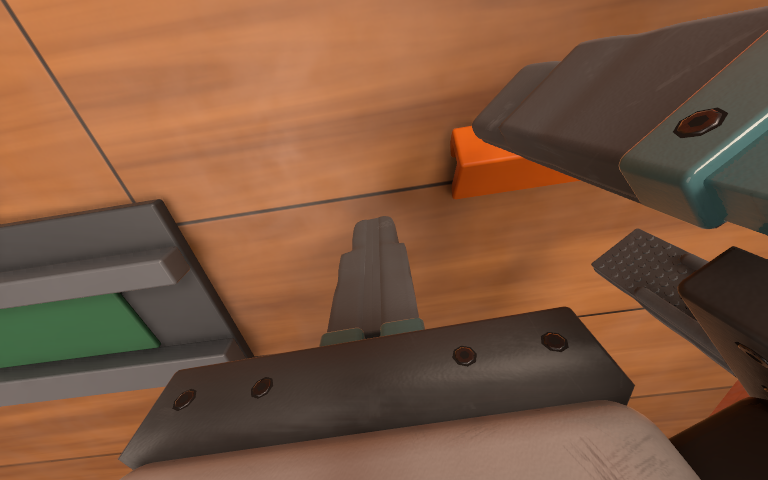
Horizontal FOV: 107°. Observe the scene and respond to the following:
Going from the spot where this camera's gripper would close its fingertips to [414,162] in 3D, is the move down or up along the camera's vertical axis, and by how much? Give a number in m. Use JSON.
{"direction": "up", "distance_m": 0.048}

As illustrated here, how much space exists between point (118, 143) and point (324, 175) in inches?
4.69

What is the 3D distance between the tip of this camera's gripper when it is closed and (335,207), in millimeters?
53

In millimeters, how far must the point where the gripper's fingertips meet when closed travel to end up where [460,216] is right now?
73

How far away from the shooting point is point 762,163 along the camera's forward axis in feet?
0.11

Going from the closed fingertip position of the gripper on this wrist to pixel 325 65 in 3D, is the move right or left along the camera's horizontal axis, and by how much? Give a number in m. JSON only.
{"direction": "left", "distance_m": 0.028}

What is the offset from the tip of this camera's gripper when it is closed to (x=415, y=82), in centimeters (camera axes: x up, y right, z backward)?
(8.6, 2.0, -0.2)

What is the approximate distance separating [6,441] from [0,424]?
0.129 ft

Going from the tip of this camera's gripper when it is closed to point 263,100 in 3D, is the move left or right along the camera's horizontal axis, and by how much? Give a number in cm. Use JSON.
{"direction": "left", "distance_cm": 6.3}

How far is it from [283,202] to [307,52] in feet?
0.28

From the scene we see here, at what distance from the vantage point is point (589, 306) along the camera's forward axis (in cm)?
24.4

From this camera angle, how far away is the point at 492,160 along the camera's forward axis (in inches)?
6.05

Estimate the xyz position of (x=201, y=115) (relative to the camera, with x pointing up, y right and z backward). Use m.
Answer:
(0.070, -0.102, -0.161)

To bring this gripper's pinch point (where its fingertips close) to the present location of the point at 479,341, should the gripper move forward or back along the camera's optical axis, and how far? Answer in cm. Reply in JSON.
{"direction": "back", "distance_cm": 9.3}

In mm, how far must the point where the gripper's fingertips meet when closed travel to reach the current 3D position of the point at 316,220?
62

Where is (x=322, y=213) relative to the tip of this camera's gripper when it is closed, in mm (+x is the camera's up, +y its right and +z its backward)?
(18, -38, -40)

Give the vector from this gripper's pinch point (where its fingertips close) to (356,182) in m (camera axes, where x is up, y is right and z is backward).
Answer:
(0.037, -0.015, -0.030)

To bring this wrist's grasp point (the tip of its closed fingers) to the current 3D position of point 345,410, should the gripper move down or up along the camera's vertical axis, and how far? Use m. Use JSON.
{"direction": "down", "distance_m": 0.031}

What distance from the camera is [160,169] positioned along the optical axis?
176mm

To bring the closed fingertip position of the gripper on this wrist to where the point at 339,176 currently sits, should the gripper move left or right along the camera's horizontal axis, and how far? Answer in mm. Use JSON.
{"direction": "left", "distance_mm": 25}
